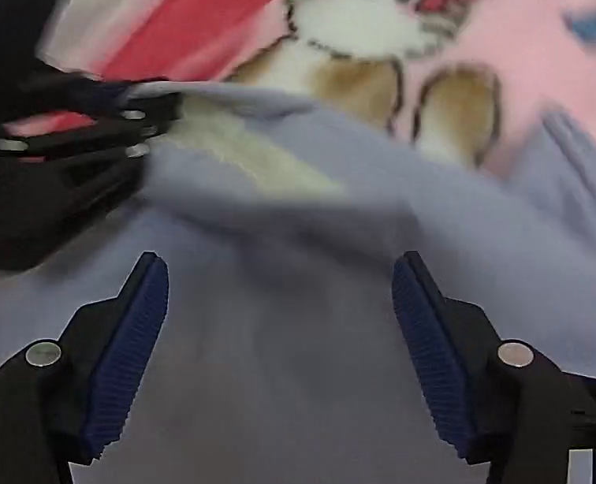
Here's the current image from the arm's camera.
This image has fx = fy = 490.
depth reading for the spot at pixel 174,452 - 22.0 centimeters.
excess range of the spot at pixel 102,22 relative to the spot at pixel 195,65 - 14.3 centimeters.
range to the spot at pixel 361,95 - 27.8 centimeters.
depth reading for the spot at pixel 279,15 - 31.6 centimeters.
